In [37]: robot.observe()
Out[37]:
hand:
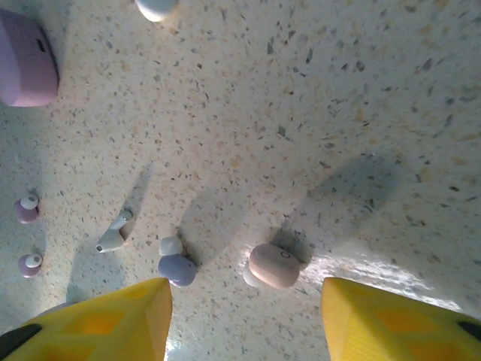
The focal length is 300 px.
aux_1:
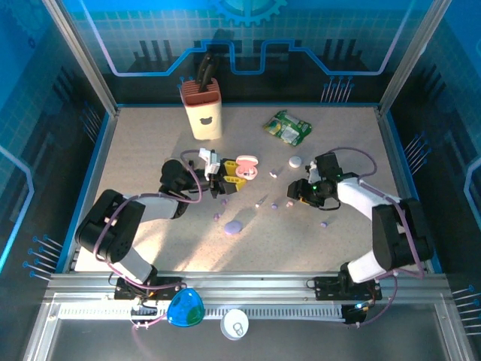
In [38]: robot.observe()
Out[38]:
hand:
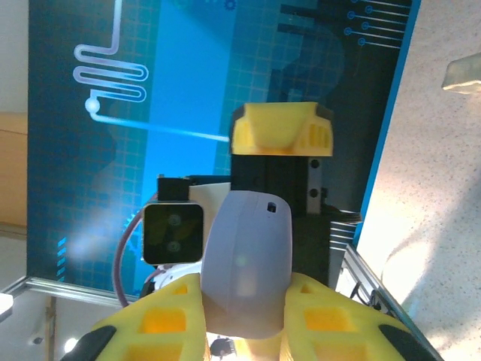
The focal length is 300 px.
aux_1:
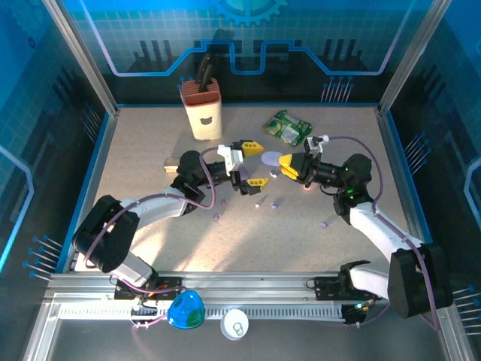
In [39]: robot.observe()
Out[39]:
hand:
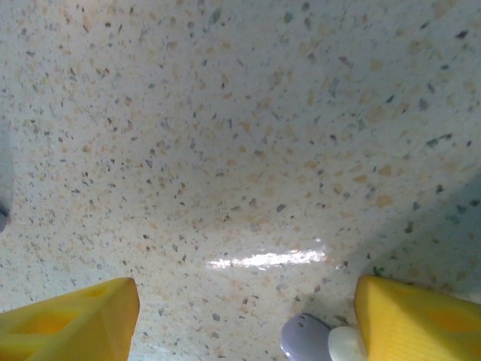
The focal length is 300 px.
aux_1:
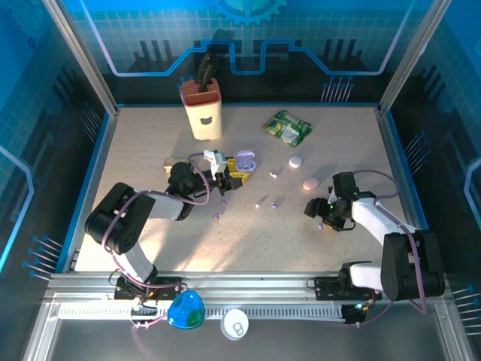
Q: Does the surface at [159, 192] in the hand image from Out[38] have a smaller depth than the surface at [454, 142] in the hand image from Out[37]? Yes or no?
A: No
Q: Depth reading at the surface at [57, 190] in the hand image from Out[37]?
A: About 22.6 centimeters
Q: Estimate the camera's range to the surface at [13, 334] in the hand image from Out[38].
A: About 259.6 centimeters
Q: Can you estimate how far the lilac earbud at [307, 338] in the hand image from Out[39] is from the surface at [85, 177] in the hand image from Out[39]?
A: About 10.6 centimeters
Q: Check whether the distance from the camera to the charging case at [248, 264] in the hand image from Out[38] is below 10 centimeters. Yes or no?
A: Yes
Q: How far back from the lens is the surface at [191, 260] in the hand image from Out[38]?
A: About 20.0 centimeters
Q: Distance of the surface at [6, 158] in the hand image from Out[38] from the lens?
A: About 187.2 centimeters
